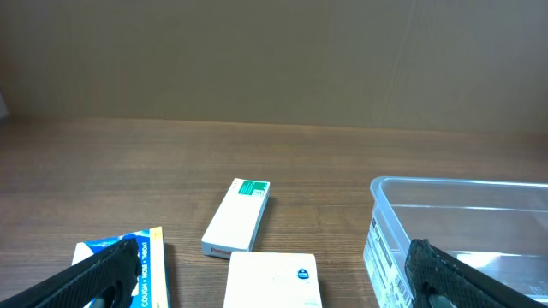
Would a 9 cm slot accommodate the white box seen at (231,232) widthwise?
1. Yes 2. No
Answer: 1. Yes
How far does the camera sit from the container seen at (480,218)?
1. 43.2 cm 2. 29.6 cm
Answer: 2. 29.6 cm
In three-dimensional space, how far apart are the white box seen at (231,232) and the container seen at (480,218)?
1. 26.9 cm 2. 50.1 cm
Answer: 1. 26.9 cm
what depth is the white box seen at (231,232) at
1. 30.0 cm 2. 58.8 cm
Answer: 1. 30.0 cm
